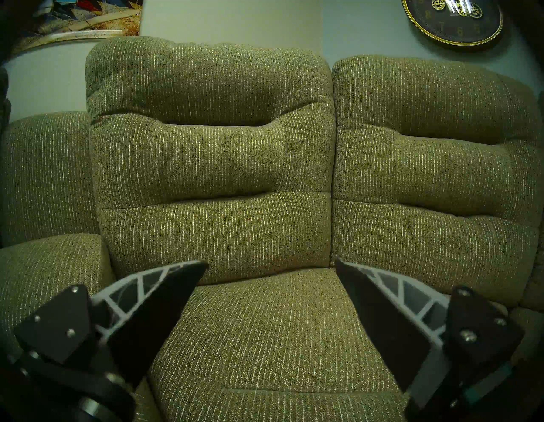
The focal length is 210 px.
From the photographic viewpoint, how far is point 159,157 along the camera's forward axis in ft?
1.503

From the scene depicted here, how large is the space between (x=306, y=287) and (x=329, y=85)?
1.900 ft

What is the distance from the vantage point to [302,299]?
1.386 ft

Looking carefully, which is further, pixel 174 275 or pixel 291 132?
pixel 291 132

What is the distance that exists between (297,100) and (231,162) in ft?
0.846

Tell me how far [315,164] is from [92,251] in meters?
0.529

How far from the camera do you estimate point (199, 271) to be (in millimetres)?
104

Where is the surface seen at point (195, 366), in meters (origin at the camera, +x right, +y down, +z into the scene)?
(-0.106, 0.229, 0.265)

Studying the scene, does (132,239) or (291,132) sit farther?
(291,132)

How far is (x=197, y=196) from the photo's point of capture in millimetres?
512

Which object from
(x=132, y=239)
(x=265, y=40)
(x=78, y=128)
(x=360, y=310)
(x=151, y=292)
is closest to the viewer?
(x=151, y=292)

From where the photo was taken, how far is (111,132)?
1.392 feet

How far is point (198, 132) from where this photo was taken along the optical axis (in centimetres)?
49.4

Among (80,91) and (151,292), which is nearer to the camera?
(151,292)

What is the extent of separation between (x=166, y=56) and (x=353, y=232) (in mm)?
659

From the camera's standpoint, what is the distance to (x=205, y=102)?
507 millimetres

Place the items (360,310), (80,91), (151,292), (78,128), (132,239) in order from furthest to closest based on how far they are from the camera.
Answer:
(80,91)
(78,128)
(132,239)
(360,310)
(151,292)

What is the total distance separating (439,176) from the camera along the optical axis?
466mm

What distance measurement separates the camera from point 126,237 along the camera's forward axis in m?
0.435

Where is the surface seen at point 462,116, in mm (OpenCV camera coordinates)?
(518, -241, 449)

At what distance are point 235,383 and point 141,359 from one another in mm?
263

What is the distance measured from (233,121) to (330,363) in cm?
57.6

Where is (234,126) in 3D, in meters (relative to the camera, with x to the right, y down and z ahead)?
(-0.096, -0.228, 0.570)
